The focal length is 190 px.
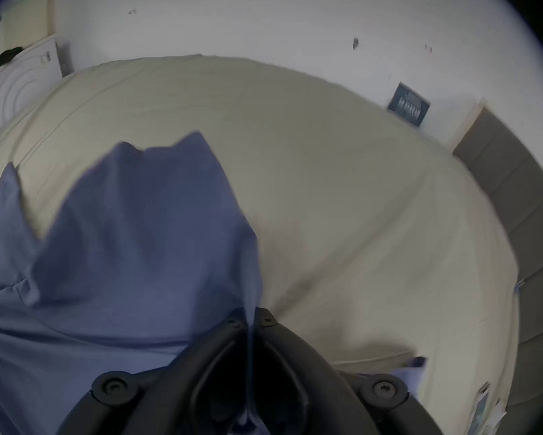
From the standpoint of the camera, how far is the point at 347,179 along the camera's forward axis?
196mm

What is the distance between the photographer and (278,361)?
6.2 centimetres

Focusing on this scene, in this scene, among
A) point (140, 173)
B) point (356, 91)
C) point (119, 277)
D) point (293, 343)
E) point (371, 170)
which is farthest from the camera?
point (356, 91)

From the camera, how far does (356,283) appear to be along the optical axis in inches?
5.18

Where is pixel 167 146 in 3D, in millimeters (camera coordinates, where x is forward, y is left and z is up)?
(168, 104, 75)

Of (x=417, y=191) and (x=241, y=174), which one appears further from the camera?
(x=417, y=191)

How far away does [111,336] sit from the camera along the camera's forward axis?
0.246ft

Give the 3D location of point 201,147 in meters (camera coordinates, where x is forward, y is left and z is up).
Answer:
(0.174, 0.068, 0.071)

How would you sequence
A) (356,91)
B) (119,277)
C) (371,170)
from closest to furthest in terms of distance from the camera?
(119,277) < (371,170) < (356,91)

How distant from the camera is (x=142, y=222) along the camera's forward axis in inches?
4.61

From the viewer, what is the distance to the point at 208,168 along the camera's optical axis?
157 mm

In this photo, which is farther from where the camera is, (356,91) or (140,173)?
(356,91)

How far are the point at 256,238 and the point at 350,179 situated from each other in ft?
0.422

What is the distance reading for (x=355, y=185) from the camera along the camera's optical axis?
19.5 cm

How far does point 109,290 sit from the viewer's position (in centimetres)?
8.8

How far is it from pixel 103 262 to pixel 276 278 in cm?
12.2

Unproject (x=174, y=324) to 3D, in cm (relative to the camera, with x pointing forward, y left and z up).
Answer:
(9.3, 5.7, -6.4)

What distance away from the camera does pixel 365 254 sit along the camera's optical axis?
148 mm

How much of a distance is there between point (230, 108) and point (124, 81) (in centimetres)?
33.6

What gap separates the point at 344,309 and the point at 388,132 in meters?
0.391

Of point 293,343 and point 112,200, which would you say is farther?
point 112,200

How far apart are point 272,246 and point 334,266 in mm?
50

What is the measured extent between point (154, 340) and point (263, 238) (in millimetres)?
100
